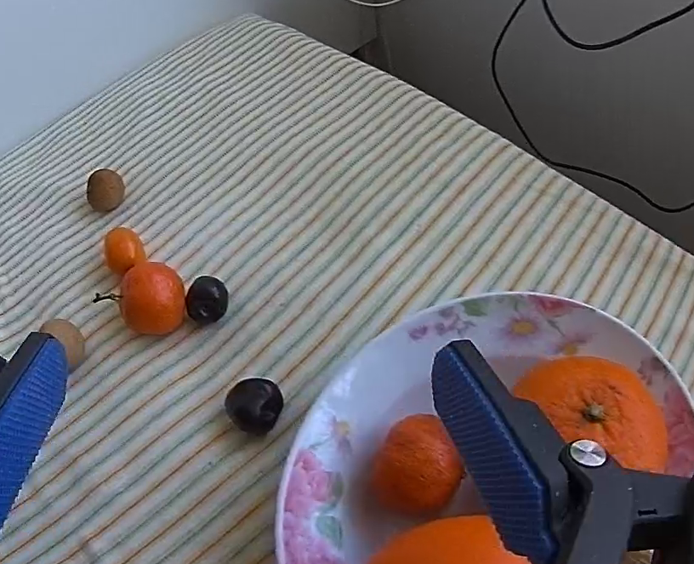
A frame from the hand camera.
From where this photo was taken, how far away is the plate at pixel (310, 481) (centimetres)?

18.9 centimetres

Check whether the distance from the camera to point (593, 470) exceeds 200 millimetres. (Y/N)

N

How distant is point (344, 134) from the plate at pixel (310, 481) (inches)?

8.8 inches

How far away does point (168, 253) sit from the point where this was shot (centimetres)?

28.8 centimetres

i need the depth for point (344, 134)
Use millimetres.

330 millimetres

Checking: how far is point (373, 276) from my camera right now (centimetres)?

27.0 centimetres

